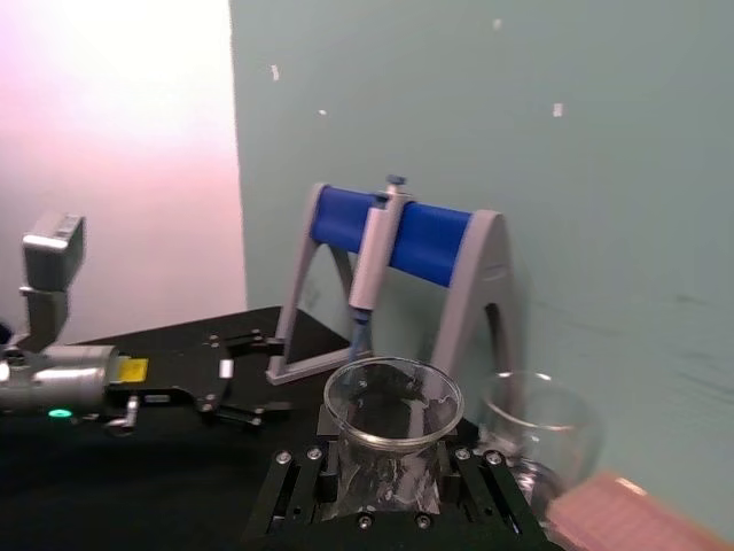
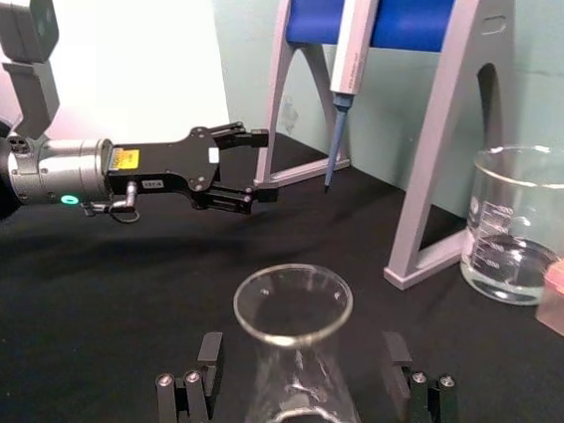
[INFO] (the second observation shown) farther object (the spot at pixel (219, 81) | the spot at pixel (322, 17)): spot at pixel (219, 81)
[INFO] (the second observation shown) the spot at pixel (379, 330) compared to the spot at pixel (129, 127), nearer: spot at pixel (379, 330)
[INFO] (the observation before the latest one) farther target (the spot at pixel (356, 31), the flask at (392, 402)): spot at pixel (356, 31)
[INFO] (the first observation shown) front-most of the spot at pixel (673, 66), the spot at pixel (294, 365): spot at pixel (673, 66)
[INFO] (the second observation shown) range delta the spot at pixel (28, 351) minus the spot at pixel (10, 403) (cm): 5
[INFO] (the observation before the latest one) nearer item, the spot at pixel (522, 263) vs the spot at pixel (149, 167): spot at pixel (522, 263)
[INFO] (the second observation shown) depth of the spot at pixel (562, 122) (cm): 35
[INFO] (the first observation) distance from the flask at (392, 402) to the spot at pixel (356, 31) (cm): 60
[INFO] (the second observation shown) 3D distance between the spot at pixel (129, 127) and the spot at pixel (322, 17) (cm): 72
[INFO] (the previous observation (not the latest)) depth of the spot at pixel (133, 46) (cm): 90
